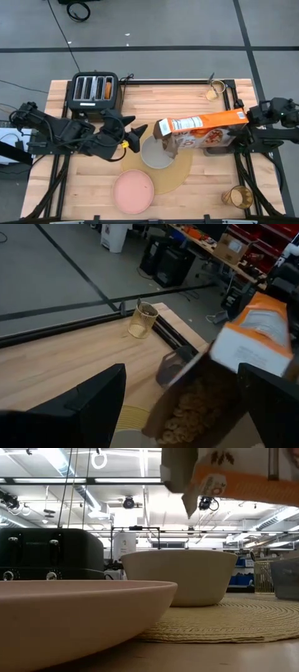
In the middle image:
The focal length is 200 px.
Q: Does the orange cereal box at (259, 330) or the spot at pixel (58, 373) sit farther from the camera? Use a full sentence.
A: Given the orange cereal box at (259, 330) and the spot at pixel (58, 373), the farther one from the lens is the spot at pixel (58, 373).
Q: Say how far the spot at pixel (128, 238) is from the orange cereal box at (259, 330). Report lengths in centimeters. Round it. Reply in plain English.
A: Straight-line distance, the spot at pixel (128, 238) to the orange cereal box at (259, 330): 449 centimeters.
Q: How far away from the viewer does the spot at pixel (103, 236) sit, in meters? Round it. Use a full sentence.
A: Seen from the camera, the spot at pixel (103, 236) lies at a depth of 3.37 meters.
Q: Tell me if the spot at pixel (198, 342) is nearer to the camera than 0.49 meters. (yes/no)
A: no
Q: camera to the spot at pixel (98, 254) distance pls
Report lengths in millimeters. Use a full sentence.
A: Measured from the camera, the spot at pixel (98, 254) is 3177 millimeters away.
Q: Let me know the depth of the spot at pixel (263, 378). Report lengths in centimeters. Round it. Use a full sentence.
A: The distance from the camera to the spot at pixel (263, 378) is 8 centimeters.
